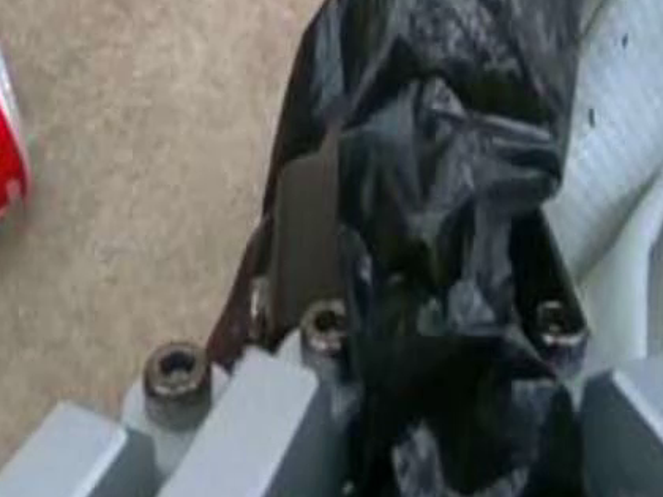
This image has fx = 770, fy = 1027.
| the surface at 0,63 camera range | 31.6 cm. |
| distance from the surface at 0,63 to the surface at 174,54 | 9.2 cm. |
| the surface at 152,74 camera distance | 38.1 cm. |
| range to the surface at 166,275 | 36.2 cm. |
